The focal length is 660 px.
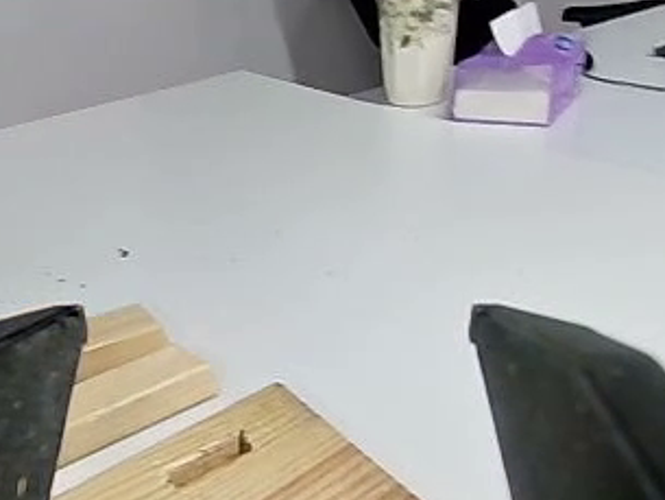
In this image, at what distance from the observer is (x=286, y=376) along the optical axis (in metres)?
0.349

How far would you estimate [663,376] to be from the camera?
0.073 meters

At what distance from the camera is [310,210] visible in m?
0.534

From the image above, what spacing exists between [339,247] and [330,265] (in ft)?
0.085

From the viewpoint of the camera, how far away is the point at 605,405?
0.069m

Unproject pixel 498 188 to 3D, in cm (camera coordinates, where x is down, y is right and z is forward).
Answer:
(-4.8, 13.1, 53.9)

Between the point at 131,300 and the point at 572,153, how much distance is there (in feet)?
1.288

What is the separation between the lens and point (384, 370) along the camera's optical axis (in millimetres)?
346

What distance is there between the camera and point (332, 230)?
501mm

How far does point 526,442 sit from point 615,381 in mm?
16

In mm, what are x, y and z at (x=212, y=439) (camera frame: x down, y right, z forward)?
(81, -51, 276)

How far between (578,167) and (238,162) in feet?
1.009

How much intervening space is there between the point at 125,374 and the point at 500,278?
0.233 m

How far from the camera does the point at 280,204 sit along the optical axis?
552 millimetres

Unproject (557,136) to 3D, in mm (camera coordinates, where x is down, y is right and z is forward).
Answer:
(-104, 207, 633)

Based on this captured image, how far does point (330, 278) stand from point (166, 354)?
0.446 feet

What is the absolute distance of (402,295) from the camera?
0.411 meters

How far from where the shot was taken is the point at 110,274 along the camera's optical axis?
469 millimetres
